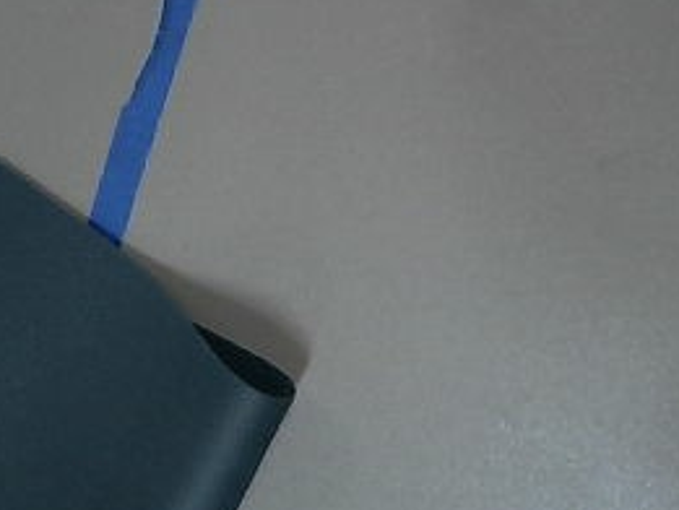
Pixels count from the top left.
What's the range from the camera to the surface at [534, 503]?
27.7 cm

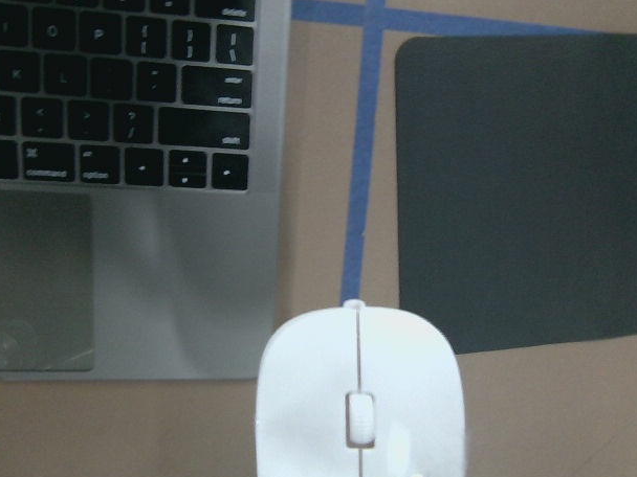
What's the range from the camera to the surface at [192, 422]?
25.5 cm

